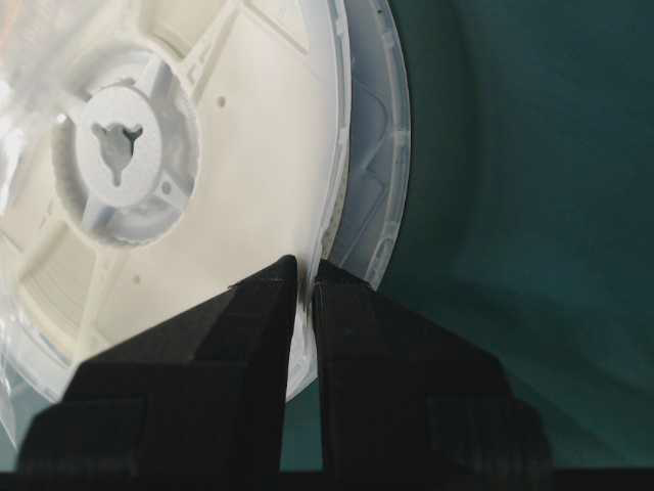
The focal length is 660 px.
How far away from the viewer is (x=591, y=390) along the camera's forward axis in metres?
0.141

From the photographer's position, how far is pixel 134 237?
0.681 feet

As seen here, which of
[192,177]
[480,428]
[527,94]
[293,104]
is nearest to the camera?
[480,428]

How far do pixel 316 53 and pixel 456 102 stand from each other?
0.122ft

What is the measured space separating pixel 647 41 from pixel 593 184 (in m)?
0.029

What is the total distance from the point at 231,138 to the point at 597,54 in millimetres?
93

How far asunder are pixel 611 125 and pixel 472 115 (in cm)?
2.9

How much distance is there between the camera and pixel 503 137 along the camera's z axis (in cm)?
14.4

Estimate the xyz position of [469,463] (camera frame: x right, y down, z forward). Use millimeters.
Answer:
(17, 24, 76)

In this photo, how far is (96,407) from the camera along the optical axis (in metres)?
0.081

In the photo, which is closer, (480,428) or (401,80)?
(480,428)

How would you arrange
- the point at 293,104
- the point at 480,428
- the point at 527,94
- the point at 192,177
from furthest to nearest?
the point at 192,177
the point at 293,104
the point at 527,94
the point at 480,428

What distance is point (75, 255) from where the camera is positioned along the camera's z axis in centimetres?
21.9

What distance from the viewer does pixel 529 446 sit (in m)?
0.075

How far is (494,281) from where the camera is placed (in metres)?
0.149

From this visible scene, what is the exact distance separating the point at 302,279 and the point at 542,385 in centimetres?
5.8

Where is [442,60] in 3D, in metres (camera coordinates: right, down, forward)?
(0.027, -0.044, 0.149)

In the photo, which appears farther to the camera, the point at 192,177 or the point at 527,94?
the point at 192,177

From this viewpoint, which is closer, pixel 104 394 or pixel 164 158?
pixel 104 394

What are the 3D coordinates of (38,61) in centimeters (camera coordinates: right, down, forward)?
(-9.1, -6.2, 21.2)

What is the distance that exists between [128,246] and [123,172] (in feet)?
0.075

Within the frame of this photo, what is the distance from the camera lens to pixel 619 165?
5.23 inches

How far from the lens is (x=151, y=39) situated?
0.617 feet
